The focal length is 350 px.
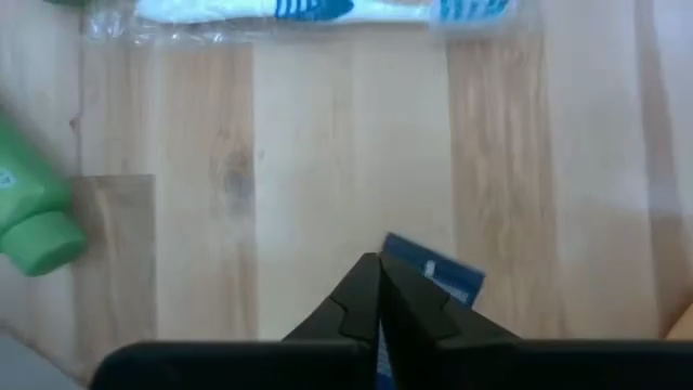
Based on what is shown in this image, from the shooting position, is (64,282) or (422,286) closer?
(422,286)

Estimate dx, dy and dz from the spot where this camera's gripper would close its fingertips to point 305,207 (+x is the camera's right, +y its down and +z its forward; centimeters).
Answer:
(-2.9, -1.5, 4.5)

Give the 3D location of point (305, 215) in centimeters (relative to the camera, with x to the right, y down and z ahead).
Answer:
(-1.9, 0.7, 15.4)

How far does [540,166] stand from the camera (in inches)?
6.29

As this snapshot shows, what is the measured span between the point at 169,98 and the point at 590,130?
19.3 cm

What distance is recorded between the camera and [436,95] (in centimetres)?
16.0

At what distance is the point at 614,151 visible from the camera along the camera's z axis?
6.36 inches

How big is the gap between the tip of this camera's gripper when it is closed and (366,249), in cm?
4.5

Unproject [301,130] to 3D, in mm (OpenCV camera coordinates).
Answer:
(-21, -30, 157)

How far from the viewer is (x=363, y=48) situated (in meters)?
0.159

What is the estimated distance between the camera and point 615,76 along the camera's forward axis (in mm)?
164

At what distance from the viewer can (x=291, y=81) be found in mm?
157

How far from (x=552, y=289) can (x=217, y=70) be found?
0.180m

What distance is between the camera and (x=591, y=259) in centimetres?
15.8

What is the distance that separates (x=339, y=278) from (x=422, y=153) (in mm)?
67

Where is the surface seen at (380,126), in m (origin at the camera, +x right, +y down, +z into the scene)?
(0.014, -0.033, 0.158)

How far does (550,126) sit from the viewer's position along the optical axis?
16.1cm

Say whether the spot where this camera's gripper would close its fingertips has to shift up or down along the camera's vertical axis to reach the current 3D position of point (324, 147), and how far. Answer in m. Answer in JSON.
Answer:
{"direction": "up", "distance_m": 0.042}

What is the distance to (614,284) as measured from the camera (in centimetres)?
15.8

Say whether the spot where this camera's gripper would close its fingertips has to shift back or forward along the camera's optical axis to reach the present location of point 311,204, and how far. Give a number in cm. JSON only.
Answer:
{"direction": "forward", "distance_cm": 4.5}

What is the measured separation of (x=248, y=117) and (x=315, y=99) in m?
0.031

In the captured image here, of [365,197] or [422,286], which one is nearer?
[422,286]

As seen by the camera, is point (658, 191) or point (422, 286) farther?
point (658, 191)

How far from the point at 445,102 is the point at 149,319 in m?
0.161

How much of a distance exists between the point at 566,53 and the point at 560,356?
17.3cm
